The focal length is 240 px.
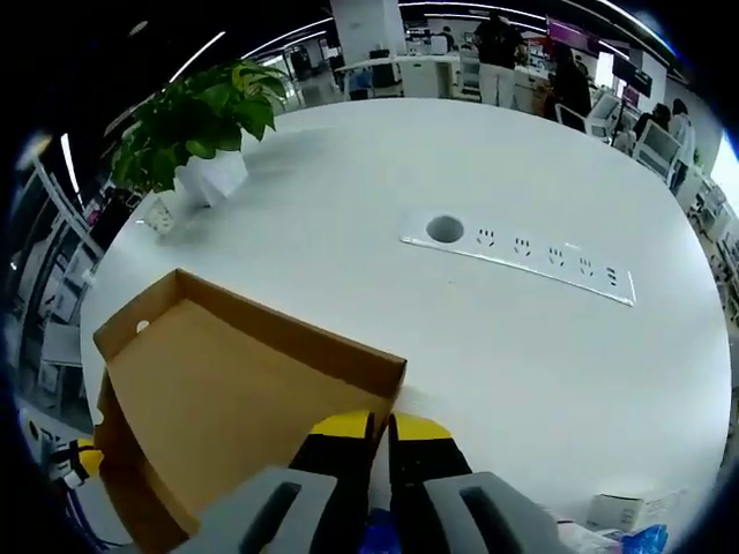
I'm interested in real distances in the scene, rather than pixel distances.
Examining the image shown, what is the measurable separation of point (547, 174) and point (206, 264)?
56.6 centimetres

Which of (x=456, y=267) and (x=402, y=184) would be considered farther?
(x=402, y=184)

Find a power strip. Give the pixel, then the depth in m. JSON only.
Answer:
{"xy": [520, 254], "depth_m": 0.225}

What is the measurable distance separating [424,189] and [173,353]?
361mm

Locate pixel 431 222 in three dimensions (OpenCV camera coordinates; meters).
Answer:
(0.059, -0.087, 0.265)

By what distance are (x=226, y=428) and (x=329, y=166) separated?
0.405 meters

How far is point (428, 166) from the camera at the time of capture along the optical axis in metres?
0.329

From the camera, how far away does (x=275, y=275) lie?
0.865 ft

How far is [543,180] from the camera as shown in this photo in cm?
28.6

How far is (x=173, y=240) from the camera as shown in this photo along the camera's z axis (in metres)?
0.381

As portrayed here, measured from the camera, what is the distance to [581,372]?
15.5 cm

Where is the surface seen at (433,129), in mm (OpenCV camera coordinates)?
(111, -346, 406)

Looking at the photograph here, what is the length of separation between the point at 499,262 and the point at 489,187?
13.4 centimetres

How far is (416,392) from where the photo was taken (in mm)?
178

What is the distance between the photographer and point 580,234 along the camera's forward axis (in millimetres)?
226

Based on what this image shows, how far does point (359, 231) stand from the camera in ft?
0.902

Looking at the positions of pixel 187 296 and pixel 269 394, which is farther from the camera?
pixel 187 296

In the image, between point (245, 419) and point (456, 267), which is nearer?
point (245, 419)
